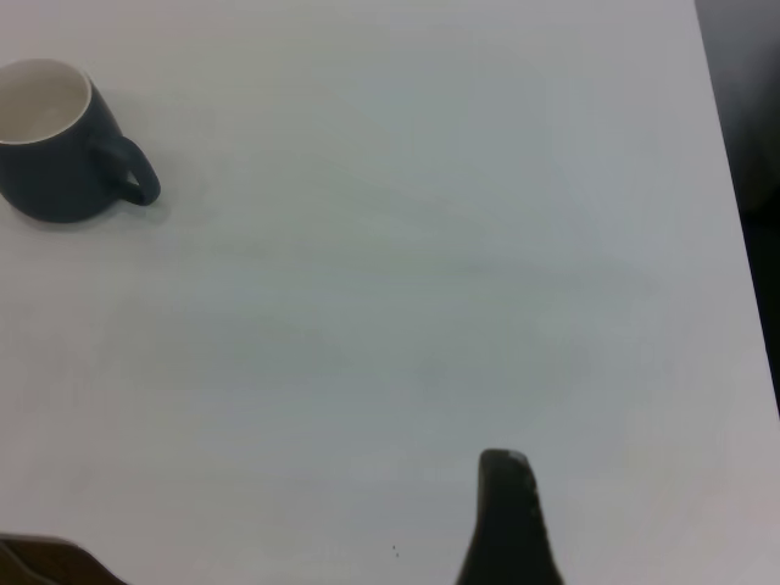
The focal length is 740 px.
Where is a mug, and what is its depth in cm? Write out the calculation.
Position in the image: (68, 163)
Edges: (79, 70), (79, 219)
Span in the image = 219 - 70 = 149 px
True span ≈ 10.9 cm
Distance from the camera = focal length · true span / span in the image = 740 · 10.9 / 149 = 54.1 cm
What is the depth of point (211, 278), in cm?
53.9
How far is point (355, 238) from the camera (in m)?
0.557
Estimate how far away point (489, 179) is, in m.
0.585
